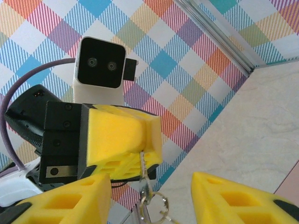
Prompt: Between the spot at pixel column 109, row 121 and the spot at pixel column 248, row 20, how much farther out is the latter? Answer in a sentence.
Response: Compared with the spot at pixel column 109, row 121, the spot at pixel column 248, row 20 is farther from the lens by 51.9 cm.

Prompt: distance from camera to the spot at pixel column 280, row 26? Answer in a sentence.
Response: The spot at pixel column 280, row 26 sits 56.0 cm from the camera.

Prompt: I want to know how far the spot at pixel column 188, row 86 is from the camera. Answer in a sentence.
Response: Relative to the camera, the spot at pixel column 188, row 86 sits at a depth of 78.0 cm.

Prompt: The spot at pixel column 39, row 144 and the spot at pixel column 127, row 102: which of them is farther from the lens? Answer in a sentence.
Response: Between the spot at pixel column 127, row 102 and the spot at pixel column 39, row 144, the one that lies farther from the camera is the spot at pixel column 127, row 102.

